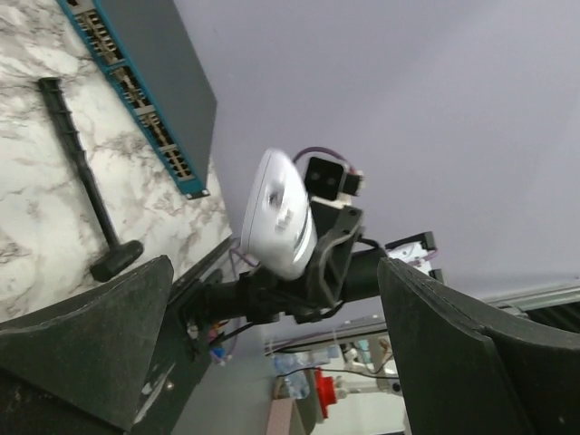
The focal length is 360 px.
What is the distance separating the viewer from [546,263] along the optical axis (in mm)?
829

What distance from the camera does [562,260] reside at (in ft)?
2.705

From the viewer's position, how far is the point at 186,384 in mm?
486

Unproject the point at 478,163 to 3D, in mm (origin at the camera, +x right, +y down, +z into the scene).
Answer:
(424, -132, 801)

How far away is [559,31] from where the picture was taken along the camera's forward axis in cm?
72.9

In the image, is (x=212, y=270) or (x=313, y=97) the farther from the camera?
(x=313, y=97)

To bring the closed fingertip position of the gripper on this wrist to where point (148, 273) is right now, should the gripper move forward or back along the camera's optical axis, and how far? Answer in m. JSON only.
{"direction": "back", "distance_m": 0.024}

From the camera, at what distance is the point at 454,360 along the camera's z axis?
0.084m

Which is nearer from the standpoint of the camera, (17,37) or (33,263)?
(33,263)

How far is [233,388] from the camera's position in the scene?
0.650m

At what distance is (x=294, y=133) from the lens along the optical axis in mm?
831

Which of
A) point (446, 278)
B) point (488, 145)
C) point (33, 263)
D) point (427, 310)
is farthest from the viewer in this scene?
point (446, 278)

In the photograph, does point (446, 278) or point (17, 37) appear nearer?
point (17, 37)

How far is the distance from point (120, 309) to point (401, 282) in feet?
0.286

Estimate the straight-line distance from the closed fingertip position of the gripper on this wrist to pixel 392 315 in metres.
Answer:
0.050

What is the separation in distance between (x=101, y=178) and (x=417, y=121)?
0.660 meters

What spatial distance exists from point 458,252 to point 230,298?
0.567 metres

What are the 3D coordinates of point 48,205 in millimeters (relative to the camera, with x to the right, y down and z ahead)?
(-222, -15, 319)

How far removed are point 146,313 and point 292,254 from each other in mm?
131

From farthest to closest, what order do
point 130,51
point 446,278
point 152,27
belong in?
point 446,278
point 152,27
point 130,51

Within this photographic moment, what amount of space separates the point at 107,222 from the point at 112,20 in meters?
0.243

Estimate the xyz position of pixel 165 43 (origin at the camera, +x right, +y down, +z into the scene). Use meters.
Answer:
(-0.203, -0.285, 0.562)

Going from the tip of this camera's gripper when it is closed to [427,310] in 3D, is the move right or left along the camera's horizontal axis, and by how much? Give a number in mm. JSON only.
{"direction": "right", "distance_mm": 44}

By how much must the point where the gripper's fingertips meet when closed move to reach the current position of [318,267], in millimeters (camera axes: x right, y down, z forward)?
(25, 15, 110)

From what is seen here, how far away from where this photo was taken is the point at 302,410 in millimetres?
1213

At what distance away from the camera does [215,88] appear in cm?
82.9

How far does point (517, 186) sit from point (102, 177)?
831mm
